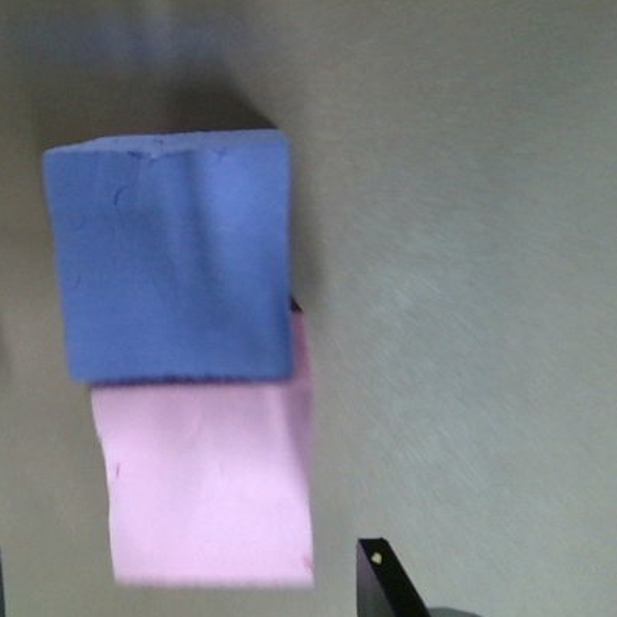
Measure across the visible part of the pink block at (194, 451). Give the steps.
True span: about 5.4 cm
Endpoints: (105, 452), (309, 450)
Span in pixels = sqrt((309 - 105)^2 + (452 - 450)^2) = 204 px
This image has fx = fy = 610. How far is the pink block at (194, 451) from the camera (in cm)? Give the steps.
Depth = focal length * true span / span in pixels = 610 * 5.4 / 204 = 16.1 cm
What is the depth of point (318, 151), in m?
0.189
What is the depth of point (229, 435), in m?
0.154
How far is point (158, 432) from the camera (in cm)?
15.6
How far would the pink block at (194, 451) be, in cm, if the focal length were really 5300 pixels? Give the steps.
Depth = focal length * true span / span in pixels = 5300 * 5.4 / 204 = 140.3 cm
